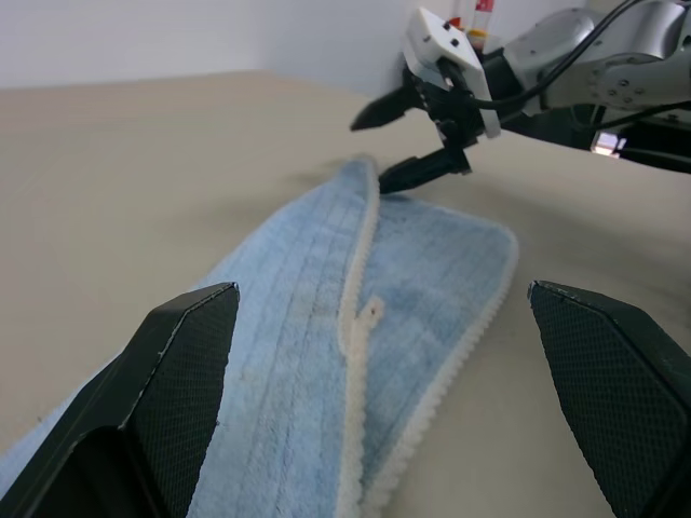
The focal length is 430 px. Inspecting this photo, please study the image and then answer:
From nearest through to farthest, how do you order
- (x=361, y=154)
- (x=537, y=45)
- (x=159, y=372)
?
(x=159, y=372) < (x=537, y=45) < (x=361, y=154)

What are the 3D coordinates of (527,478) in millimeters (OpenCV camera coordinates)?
(67, 80, 154)

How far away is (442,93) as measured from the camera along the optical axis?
0.950 ft

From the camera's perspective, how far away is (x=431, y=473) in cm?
15.3

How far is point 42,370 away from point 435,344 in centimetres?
17.2

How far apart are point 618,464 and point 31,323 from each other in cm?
23.0

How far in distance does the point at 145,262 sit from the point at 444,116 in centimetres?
22.2

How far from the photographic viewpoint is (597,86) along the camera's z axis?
0.293 metres

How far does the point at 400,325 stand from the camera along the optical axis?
214 millimetres

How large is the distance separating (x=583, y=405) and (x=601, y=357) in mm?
12

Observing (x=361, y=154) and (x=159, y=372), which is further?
(x=361, y=154)

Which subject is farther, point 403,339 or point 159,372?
point 403,339

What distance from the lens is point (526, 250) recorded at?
12.08 inches

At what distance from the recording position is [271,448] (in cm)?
14.6

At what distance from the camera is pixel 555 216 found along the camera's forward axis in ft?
1.204

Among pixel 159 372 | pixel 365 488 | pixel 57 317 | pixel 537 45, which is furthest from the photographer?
pixel 537 45

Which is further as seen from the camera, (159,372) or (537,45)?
(537,45)

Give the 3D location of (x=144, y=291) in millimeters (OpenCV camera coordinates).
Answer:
(-106, 16, 225)

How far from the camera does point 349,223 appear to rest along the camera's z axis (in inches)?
11.98

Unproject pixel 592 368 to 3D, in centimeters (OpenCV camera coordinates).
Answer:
(4.5, 2.0, 7.6)

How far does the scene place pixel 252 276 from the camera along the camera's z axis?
23.7 cm

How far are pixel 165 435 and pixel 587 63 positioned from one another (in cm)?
33.4

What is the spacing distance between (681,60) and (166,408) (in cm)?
34.2
